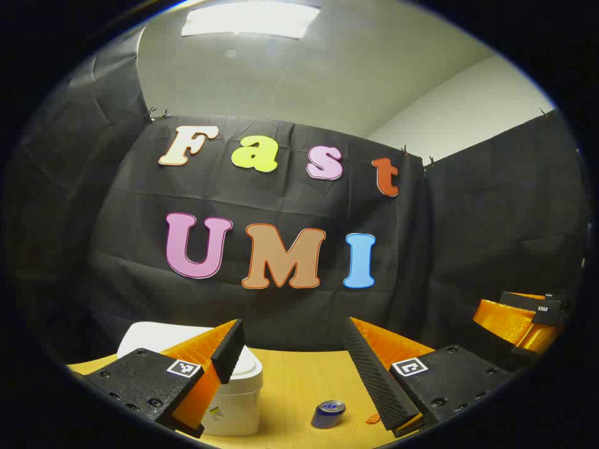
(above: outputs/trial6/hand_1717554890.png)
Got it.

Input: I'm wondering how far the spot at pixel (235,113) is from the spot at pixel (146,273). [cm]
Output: 236.7 cm
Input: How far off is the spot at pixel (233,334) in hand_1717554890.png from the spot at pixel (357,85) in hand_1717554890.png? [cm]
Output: 265.7 cm
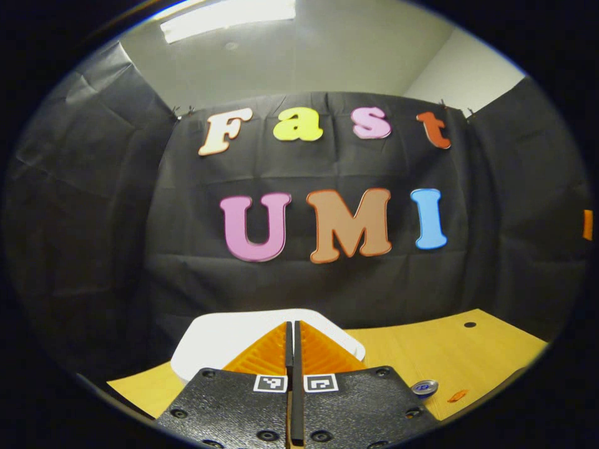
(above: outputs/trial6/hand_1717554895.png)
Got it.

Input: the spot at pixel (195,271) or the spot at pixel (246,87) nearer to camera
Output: The spot at pixel (195,271)
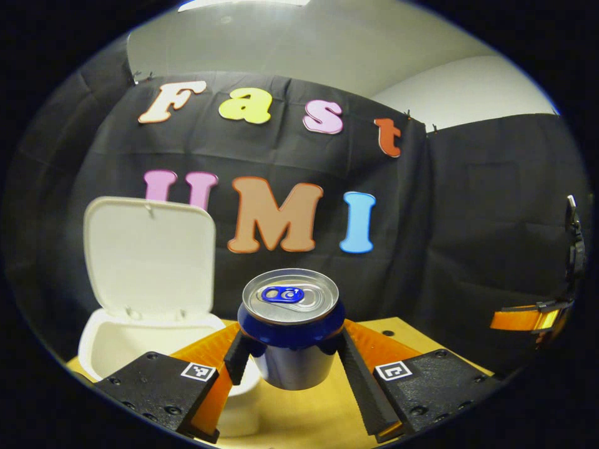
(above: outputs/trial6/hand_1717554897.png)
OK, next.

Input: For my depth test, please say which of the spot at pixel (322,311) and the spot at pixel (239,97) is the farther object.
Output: The spot at pixel (239,97)
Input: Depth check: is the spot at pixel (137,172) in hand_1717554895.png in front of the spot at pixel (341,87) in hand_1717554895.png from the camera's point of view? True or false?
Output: True
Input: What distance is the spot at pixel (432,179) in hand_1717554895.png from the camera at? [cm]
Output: 68.8 cm
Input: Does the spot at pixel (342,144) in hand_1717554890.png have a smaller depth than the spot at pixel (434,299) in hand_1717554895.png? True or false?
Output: False
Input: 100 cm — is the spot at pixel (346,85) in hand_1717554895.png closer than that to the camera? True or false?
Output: False
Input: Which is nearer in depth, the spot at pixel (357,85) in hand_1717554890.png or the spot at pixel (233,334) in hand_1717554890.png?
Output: The spot at pixel (233,334) in hand_1717554890.png
